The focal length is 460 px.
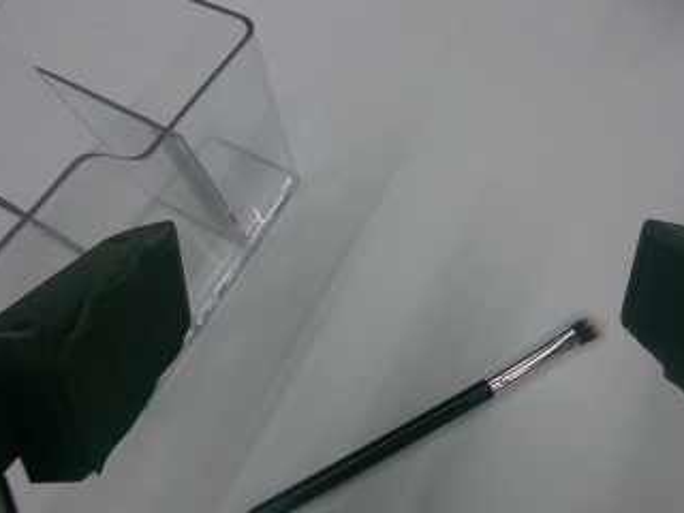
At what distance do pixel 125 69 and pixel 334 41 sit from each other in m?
0.115

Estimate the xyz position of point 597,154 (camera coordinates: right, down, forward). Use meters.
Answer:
(0.121, -0.048, 0.210)

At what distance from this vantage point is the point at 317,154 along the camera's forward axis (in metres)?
0.225

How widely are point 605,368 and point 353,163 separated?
0.458 feet

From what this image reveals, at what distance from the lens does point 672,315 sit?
0.076 m

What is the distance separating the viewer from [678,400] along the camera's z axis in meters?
0.165

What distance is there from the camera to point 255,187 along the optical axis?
0.187 meters

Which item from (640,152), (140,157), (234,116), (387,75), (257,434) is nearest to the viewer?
(140,157)

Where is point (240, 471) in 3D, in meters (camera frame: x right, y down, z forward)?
(-0.037, 0.079, 0.173)

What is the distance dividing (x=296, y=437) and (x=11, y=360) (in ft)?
0.438

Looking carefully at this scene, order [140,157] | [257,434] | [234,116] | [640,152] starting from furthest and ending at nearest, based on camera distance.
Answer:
[640,152] → [257,434] → [234,116] → [140,157]

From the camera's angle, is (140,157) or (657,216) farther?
(657,216)

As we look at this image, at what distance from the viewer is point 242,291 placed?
20.1 cm

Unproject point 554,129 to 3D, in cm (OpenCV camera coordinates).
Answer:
(10.4, -6.2, 21.8)

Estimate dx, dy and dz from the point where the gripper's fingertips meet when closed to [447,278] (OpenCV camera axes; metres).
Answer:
(0.027, 0.003, 0.083)

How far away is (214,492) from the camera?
17.0 cm

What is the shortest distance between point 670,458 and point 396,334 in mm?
108

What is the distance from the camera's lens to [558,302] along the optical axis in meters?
0.185

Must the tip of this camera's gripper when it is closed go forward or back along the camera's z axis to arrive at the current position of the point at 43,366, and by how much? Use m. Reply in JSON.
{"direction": "back", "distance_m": 0.055}

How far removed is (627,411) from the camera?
166mm

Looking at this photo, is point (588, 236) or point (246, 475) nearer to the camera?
point (246, 475)

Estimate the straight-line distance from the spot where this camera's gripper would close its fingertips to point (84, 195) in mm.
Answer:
83

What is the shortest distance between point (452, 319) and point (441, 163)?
0.249ft

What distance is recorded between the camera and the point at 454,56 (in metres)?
0.242

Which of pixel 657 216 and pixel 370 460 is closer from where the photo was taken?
pixel 370 460

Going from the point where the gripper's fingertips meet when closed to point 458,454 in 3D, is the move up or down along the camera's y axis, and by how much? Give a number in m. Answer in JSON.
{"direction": "down", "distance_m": 0.066}

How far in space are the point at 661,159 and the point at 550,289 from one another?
8.8 cm
